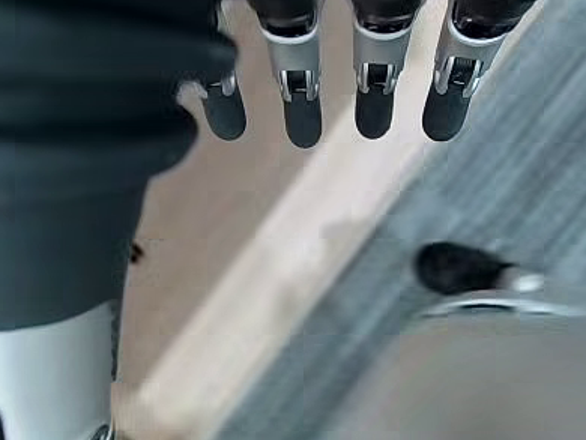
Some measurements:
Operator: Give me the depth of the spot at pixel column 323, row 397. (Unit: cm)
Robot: 63.9cm from the camera.
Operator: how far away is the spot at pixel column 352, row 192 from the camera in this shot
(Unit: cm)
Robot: It's 59.6cm away.
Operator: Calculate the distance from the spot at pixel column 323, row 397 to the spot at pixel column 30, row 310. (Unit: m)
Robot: ~0.628m
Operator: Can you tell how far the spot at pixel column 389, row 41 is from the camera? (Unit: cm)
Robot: The depth is 13.8cm.
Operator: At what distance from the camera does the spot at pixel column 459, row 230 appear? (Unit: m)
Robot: 0.618m or so.
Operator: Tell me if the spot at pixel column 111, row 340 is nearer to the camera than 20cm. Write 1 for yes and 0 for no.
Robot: 1
